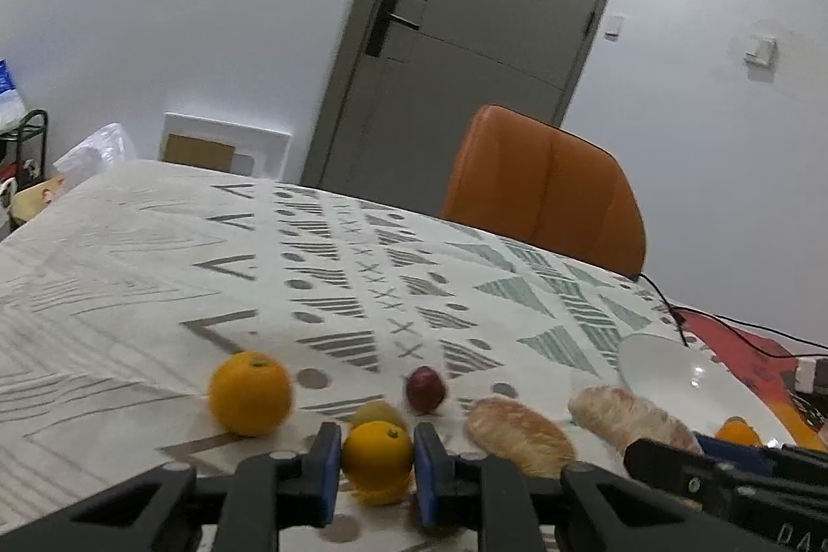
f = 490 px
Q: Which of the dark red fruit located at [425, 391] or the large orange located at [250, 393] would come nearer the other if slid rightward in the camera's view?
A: The large orange
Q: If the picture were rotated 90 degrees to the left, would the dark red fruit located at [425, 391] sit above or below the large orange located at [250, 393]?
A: Above
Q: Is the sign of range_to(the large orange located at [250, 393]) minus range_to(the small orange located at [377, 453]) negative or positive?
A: Positive
